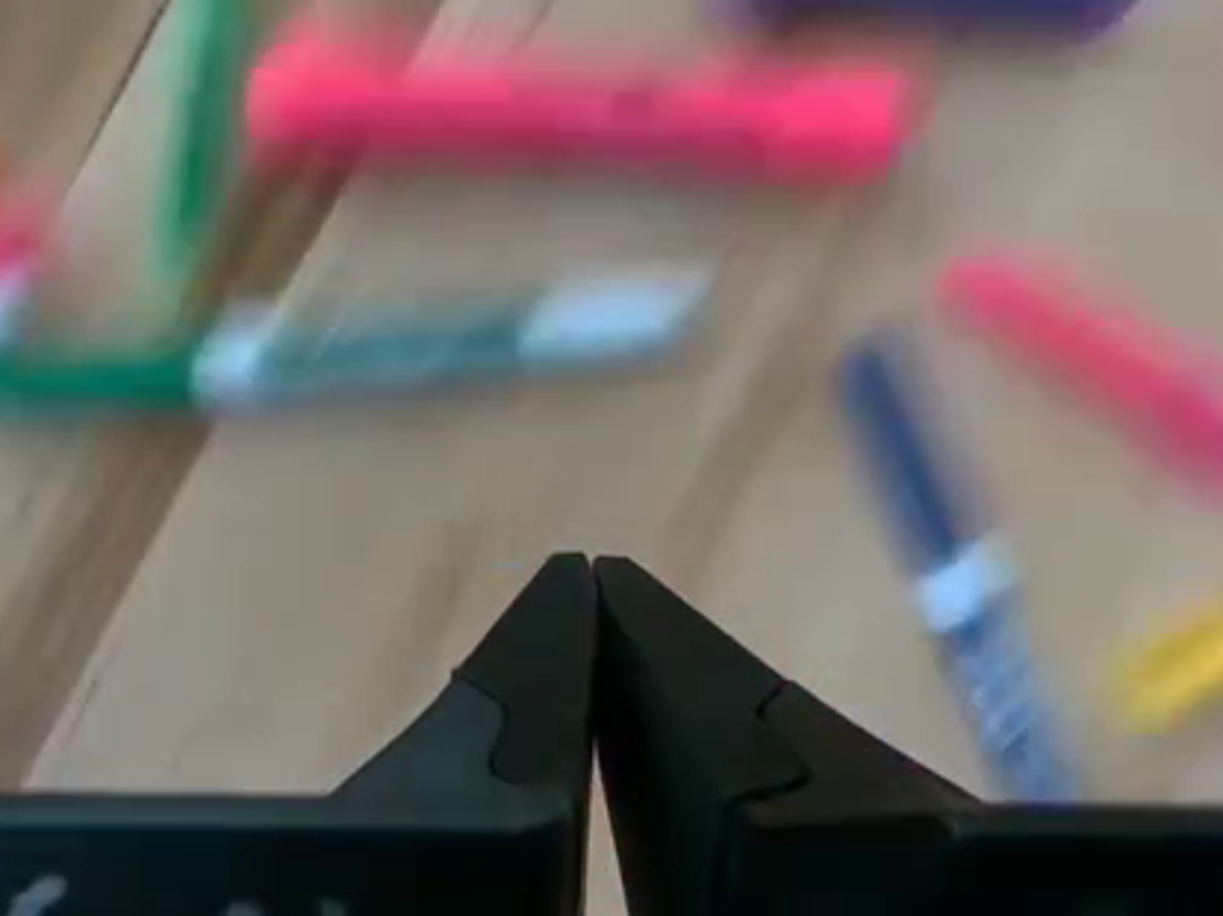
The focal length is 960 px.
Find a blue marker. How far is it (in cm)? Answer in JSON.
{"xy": [959, 564], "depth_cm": 19.5}
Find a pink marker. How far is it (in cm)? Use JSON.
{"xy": [782, 122], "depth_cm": 17.8}
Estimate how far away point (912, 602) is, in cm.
19.4
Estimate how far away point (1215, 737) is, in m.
0.202
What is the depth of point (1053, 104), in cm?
19.2
